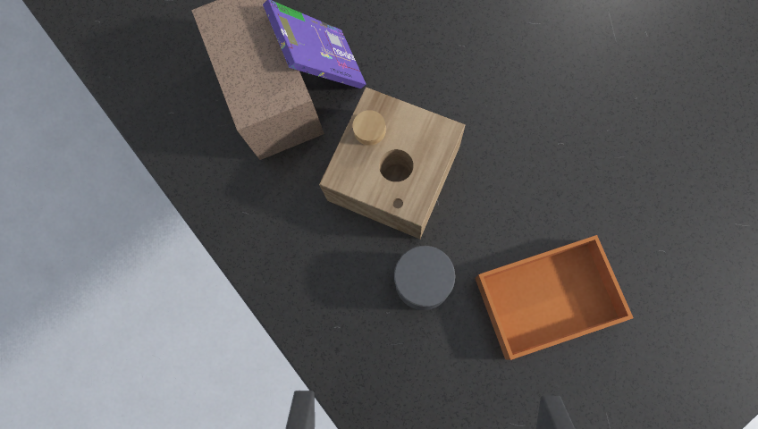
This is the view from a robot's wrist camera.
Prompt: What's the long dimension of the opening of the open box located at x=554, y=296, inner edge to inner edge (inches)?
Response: 3.4 in.

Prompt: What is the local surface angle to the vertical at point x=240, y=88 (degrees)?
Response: 90°.

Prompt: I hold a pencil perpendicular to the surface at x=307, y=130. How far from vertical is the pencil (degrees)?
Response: 90°.

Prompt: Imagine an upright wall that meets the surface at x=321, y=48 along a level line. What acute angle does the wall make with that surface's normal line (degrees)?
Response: 56°.

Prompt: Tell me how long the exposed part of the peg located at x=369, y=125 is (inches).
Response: 0.4 in.

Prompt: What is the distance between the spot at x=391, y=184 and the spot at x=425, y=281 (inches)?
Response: 2.9 in.

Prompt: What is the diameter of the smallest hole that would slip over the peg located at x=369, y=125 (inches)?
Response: 0.9 in.

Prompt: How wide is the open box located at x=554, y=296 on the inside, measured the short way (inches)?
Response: 2.3 in.

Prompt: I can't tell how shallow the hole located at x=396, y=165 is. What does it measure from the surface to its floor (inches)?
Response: 1.5 in.

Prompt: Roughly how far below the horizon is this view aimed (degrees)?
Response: 76°.

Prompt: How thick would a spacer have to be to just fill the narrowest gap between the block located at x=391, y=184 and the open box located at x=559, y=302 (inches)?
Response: 2.0 in.

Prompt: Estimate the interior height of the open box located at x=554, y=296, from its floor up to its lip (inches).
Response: 0.8 in.

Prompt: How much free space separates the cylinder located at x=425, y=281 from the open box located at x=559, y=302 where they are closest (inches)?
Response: 0.7 in.

